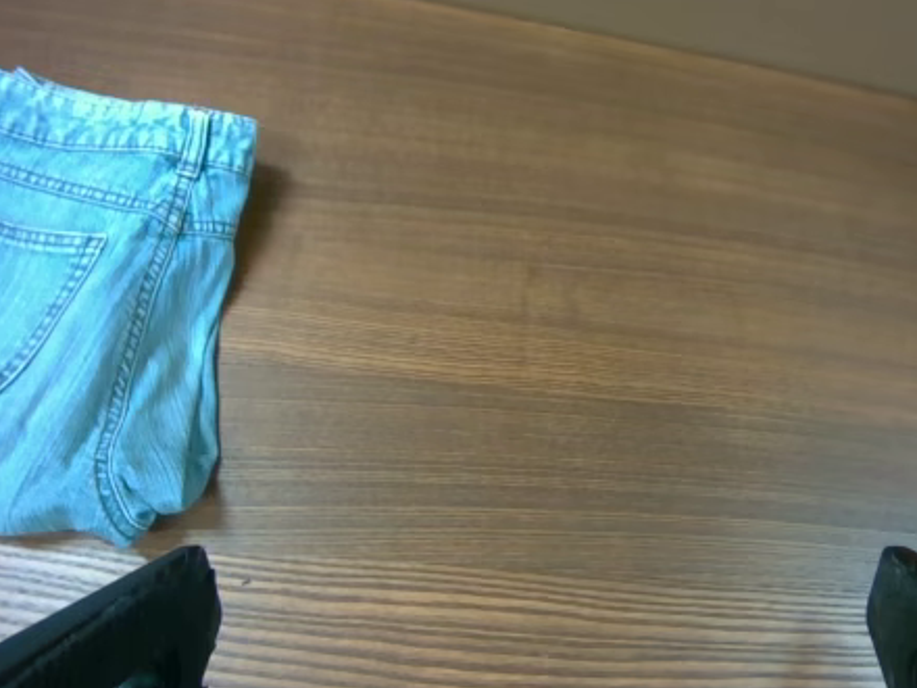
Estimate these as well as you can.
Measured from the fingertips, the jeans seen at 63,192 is 17.6 inches away.
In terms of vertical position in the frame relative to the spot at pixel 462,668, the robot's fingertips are further up.
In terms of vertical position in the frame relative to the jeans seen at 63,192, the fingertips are further down.
